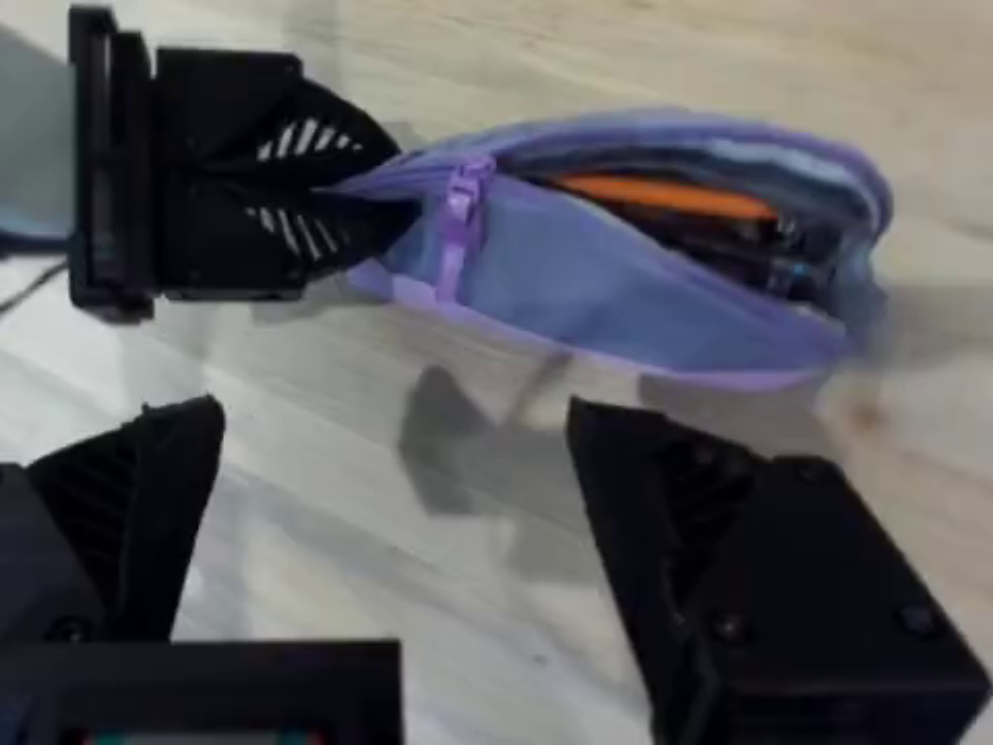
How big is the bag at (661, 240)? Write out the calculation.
Physical size: about 19.8 cm
Opposite edges: (345, 182), (874, 280)
Size in pixels = sqrt((874 - 345)^2 + (280 - 182)^2) = 538 px
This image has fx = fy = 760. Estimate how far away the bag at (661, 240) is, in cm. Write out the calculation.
Depth = focal length * physical size / size in pixels = 760 * 19.8 / 538 = 28.0 cm
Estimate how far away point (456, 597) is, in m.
0.375
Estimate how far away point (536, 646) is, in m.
0.361
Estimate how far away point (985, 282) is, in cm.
30.0
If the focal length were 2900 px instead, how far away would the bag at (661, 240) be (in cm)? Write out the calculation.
Depth = focal length * physical size / size in pixels = 2900 * 19.8 / 538 = 106.7 cm
